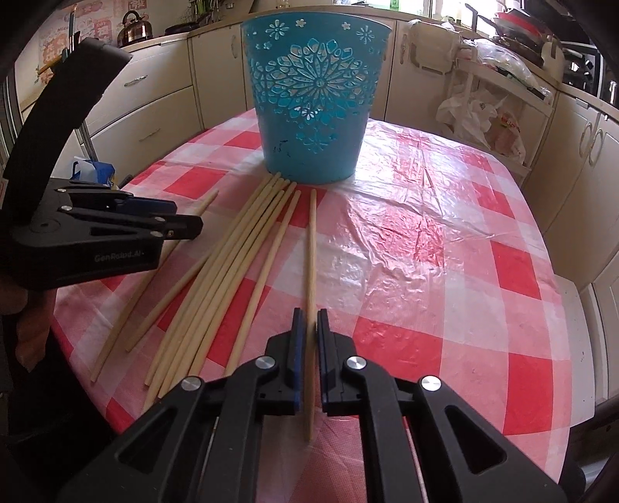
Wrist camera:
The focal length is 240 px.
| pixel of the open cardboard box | No open cardboard box in this image |
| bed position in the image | Not in this picture |
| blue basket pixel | (313, 104) |
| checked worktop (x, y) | (444, 271) |
